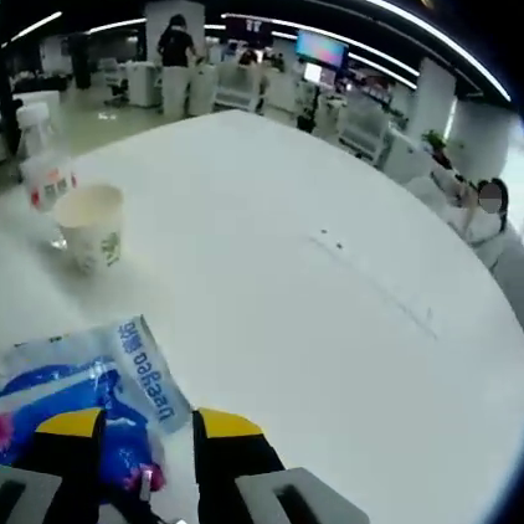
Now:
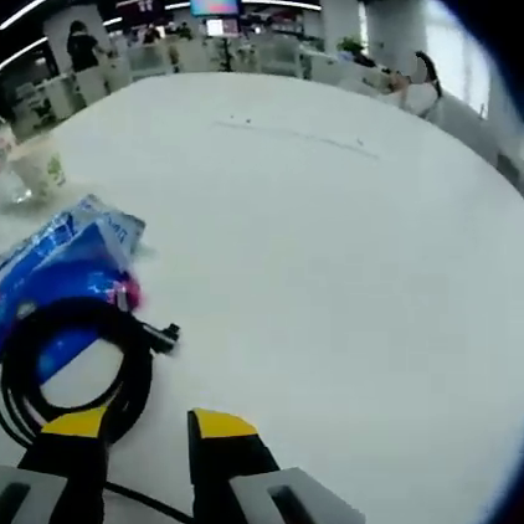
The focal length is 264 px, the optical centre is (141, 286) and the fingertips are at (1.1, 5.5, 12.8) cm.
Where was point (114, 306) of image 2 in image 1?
[135, 493]
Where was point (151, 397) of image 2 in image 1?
out of view
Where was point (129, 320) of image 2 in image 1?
[146, 509]
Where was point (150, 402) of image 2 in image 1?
out of view
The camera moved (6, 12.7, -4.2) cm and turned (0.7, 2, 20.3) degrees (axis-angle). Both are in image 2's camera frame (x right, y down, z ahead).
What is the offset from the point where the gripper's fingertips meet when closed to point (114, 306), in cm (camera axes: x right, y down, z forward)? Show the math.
In image 1: (135, 493)
Lens distortion: too large to triangulate
Depth by eye ≈ 17.7 cm
Right of the camera = (x - centre x) · depth / focal length = (114 - 141) · 17.7 / 264 = -1.8 cm
Down from the camera = (y - centre y) · depth / focal length = (306 - 286) · 17.7 / 264 = 1.3 cm
From the fingertips = (right, down, depth) - fingertips = (-1.8, 1.3, 17.7) - (1.1, 5.5, 12.8) = (-2.9, -4.2, 4.9) cm
Is that point where the fingertips would close? no
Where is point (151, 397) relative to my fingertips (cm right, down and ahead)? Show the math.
In image 1: out of view, so can't triangulate
Depth by eye ≈ 15.4 cm
Right of the camera ≈ 0.6 cm
Down from the camera ≈ 6.9 cm
From the fingertips = (right, down, depth) - fingertips = (0.6, 6.9, 15.4) - (1.1, 5.5, 12.8) = (-0.5, 1.4, 2.6) cm
Is that point where the fingertips would close? no
